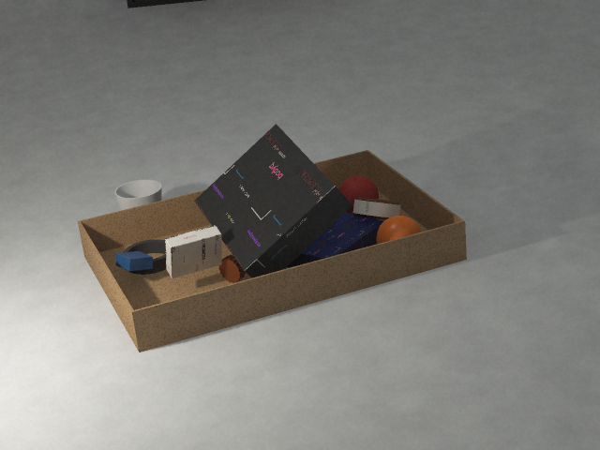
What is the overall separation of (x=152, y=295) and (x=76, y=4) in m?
2.204

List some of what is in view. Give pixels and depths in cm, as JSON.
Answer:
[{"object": "block", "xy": [134, 261], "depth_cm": 210.5}]

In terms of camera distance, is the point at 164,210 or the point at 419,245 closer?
the point at 419,245

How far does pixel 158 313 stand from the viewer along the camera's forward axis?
75.66 inches

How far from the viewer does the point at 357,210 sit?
2186mm

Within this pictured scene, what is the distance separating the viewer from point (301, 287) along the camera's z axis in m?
2.006

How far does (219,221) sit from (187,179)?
461 mm

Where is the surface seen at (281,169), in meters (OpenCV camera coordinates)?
(-0.032, -0.098, 2.114)

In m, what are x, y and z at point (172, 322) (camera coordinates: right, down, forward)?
(-0.207, 0.157, 1.937)

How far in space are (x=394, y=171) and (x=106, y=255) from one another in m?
0.573

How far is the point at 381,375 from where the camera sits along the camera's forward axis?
5.921ft

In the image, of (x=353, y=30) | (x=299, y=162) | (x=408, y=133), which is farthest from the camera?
(x=353, y=30)

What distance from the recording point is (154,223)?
7.547ft

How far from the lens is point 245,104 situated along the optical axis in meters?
2.973

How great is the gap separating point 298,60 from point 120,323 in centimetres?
140.6

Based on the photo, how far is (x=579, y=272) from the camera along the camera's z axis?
2034mm

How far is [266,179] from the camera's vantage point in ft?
6.964

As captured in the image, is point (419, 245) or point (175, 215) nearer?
point (419, 245)
